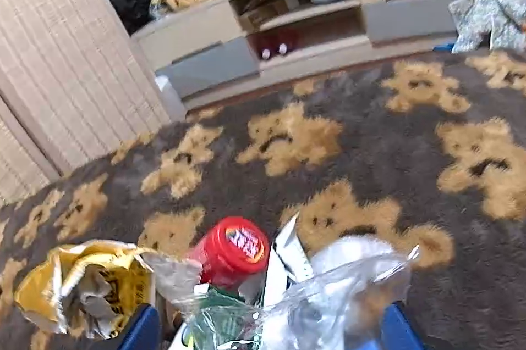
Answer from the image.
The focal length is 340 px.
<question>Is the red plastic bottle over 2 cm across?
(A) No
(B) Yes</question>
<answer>(B) Yes</answer>
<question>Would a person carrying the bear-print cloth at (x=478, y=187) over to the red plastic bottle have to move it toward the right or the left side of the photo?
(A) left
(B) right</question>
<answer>(A) left</answer>
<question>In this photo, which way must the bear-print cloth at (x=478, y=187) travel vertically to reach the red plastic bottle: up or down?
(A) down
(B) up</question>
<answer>(A) down</answer>
